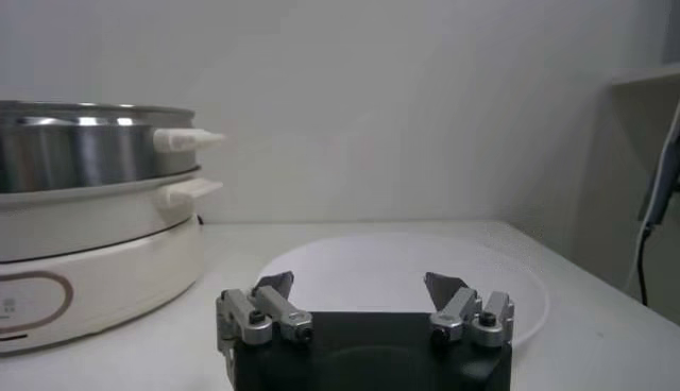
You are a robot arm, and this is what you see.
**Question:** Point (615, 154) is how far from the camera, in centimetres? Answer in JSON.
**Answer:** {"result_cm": 71.7}

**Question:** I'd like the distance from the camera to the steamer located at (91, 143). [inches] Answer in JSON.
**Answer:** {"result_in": 12.1}

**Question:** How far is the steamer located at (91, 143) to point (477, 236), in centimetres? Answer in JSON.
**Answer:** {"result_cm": 58.5}

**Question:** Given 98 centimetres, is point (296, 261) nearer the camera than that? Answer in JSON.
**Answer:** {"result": true}

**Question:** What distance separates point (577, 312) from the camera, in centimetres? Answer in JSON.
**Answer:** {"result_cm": 37.3}

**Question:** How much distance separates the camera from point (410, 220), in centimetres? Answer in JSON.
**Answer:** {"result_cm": 73.8}

